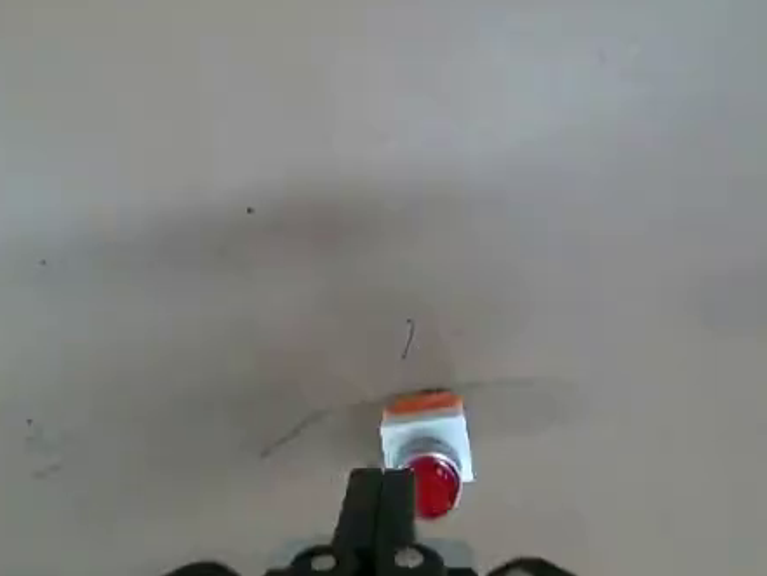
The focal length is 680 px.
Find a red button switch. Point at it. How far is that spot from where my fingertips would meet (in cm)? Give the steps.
Where the fingertips would meet: pixel (388, 498), depth ≈ 15.6 cm
Red button switch: pixel (435, 475), depth ≈ 25.7 cm
Ahead = object depth - fingertip depth = 25.7 - 15.6 = 10.1 cm
Right of the fingertips ≈ 1.3 cm
Down from the fingertips ≈ 2.7 cm
Distance = sqrt(ahead^2 + right^2 + down^2) = sqrt(10.1^2 + 1.3^2 + 2.7^2) = 10.5 cm
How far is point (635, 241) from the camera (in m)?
0.32
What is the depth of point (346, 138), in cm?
31.1
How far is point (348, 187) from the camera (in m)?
0.32
